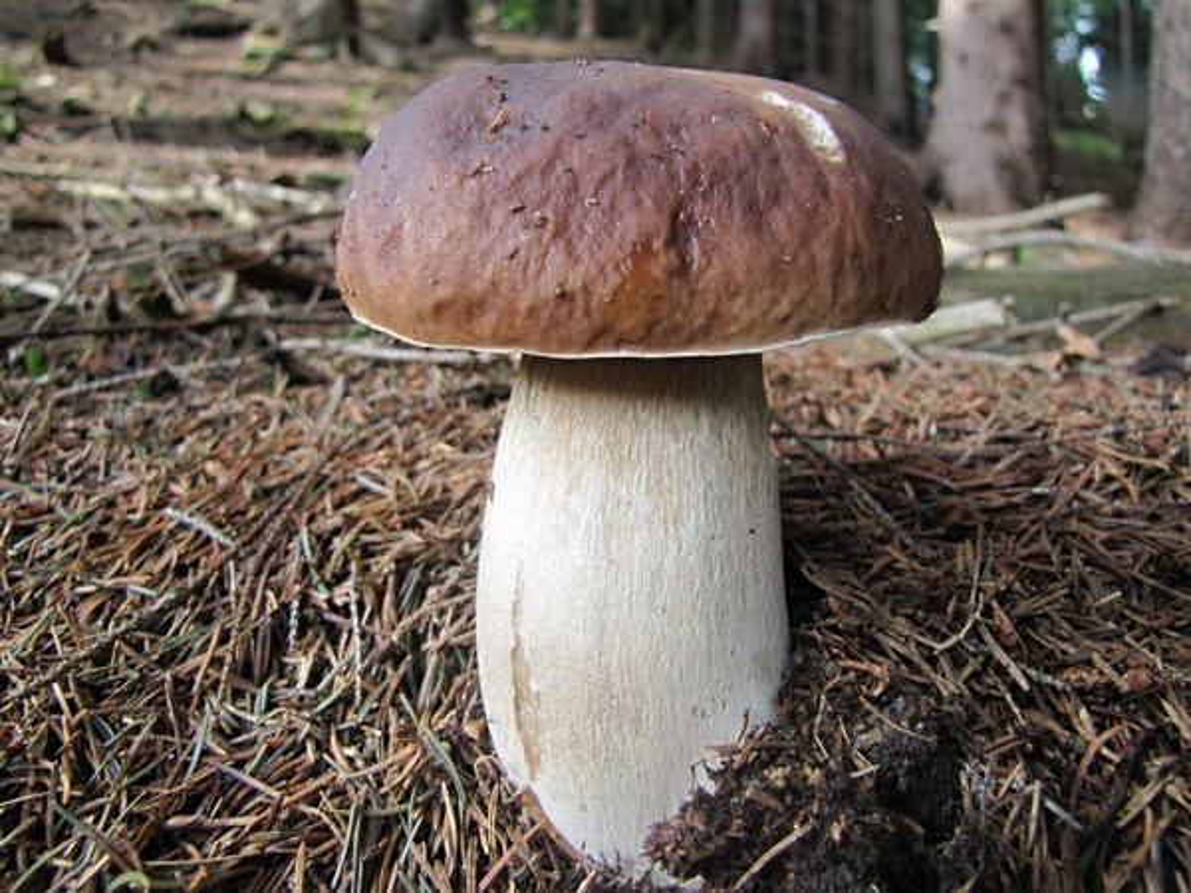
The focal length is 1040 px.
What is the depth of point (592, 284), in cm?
17.9
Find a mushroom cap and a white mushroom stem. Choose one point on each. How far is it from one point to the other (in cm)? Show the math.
Mushroom cap: pixel (630, 217), depth ≈ 18.0 cm
White mushroom stem: pixel (628, 586), depth ≈ 21.5 cm
Difference across the image ≈ 6.9 cm
Depth difference = 21.5 − 18.0 = 3.5 cm
Total distance = √(difference across the image² + depth difference²) = √(6.9² + 3.5²) = 7.7 cm
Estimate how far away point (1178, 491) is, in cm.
28.8
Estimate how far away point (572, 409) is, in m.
0.218
